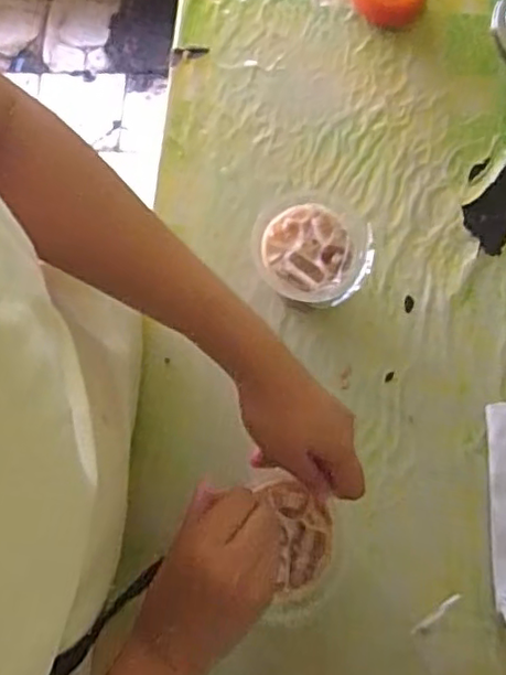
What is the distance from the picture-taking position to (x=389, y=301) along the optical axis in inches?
24.90

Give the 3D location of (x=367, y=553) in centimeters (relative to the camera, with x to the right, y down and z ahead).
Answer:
(9.9, 17.3, 60.6)

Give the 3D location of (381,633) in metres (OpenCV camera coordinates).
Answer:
(0.106, 0.229, 0.593)

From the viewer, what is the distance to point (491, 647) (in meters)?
0.58

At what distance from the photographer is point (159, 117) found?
1512 millimetres

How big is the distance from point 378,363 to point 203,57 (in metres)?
0.36

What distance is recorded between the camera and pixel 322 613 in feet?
1.98

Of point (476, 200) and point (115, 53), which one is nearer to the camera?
point (476, 200)

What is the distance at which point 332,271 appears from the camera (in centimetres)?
53.1

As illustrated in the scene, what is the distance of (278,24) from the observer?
676 mm

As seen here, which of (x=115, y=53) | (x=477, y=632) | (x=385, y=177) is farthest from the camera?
(x=115, y=53)

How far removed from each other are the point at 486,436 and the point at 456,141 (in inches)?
11.27

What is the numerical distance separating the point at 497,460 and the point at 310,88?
399 millimetres

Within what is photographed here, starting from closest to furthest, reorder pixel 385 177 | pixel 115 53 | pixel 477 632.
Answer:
pixel 477 632
pixel 385 177
pixel 115 53

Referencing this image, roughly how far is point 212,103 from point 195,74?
4.0cm

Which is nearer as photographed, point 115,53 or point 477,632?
point 477,632

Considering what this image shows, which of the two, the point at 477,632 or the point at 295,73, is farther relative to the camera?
the point at 295,73

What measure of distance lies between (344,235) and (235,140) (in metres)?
0.19

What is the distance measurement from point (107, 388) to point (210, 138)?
12.34 inches

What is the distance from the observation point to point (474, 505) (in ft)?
1.95

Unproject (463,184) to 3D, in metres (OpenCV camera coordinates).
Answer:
(0.211, -0.154, 0.636)

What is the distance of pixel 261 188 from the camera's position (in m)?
0.64

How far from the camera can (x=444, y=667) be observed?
581 mm
